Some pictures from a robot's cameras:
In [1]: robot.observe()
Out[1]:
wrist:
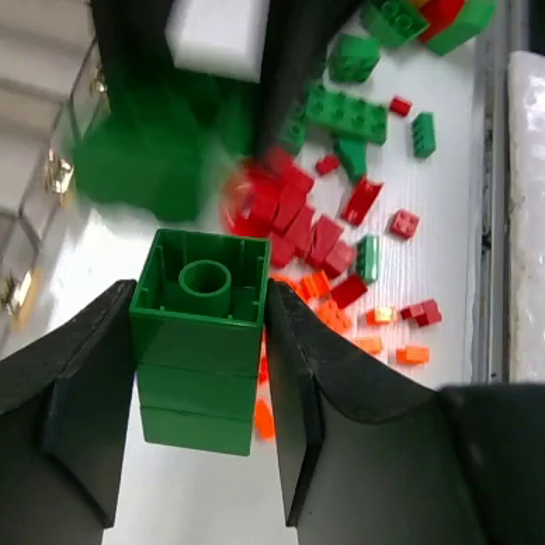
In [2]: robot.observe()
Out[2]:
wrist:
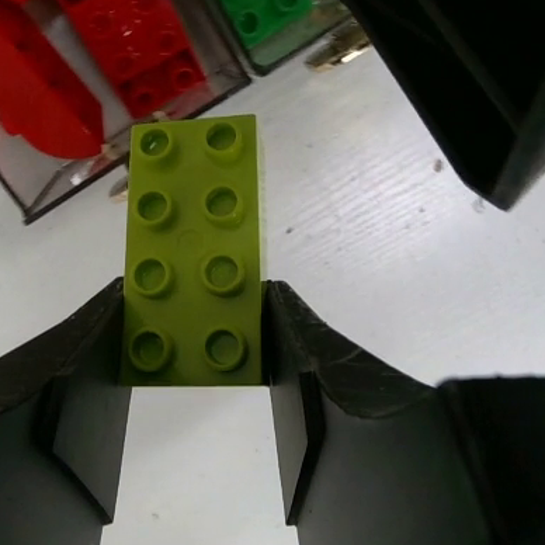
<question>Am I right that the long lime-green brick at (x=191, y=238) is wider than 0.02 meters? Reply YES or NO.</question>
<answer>YES</answer>
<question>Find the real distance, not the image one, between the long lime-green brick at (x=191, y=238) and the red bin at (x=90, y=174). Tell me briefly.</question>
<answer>Just about 0.059 meters.</answer>
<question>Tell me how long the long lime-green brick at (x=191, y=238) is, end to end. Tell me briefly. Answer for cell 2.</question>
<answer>Best guess, 0.061 meters.</answer>
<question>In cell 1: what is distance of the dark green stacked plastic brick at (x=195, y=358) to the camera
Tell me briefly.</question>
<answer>Roughly 0.135 meters from the viewpoint.</answer>
